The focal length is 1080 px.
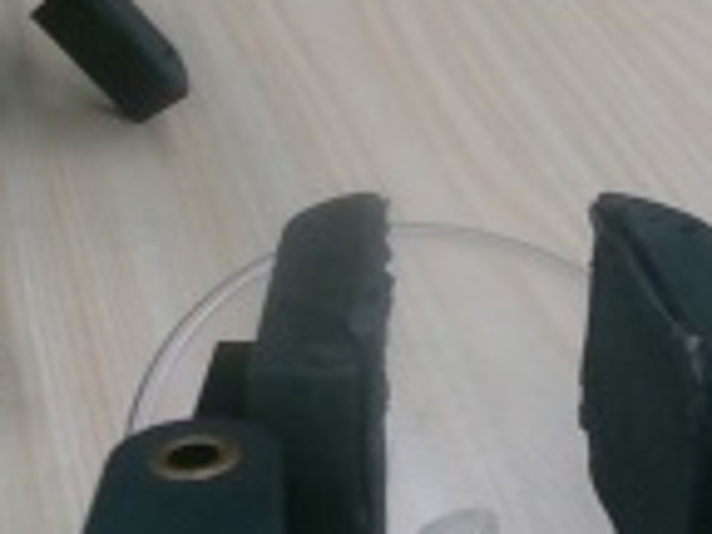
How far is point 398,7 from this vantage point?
0.326m

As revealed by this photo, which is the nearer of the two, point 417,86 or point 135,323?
point 135,323

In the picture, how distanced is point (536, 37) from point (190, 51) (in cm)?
10.4

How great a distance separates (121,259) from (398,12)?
12.1cm

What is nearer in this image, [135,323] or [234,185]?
[135,323]

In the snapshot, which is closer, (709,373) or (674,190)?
(709,373)

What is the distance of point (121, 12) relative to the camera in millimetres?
271

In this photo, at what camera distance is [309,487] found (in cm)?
7.5

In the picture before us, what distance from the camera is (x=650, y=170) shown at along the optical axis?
0.950 feet

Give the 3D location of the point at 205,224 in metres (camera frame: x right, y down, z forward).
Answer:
(-0.037, -0.011, 0.270)

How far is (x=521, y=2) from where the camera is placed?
1.092ft

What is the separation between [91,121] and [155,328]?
0.235ft

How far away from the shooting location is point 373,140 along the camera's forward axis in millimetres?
290

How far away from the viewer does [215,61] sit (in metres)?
0.307

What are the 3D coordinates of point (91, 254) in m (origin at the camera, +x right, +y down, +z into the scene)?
(-0.064, -0.003, 0.263)

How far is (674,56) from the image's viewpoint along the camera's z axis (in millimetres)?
321

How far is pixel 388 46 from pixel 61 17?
95 millimetres

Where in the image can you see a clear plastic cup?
(531, 333)
